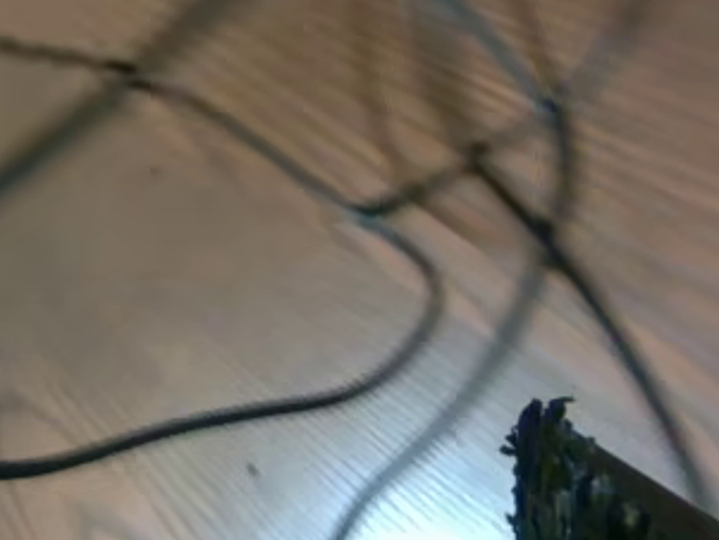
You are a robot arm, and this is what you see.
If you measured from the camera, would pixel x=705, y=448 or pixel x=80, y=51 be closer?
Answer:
pixel x=705, y=448
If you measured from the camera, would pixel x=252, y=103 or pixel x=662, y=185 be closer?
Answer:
pixel x=662, y=185
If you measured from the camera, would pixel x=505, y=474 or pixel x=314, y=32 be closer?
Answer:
pixel x=505, y=474
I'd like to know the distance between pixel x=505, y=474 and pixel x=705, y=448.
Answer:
approx. 70 millimetres
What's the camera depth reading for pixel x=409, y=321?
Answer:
approx. 341 millimetres
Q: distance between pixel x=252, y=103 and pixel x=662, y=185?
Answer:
approx. 195 millimetres
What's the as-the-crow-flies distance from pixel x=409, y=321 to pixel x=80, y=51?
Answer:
approx. 283 millimetres
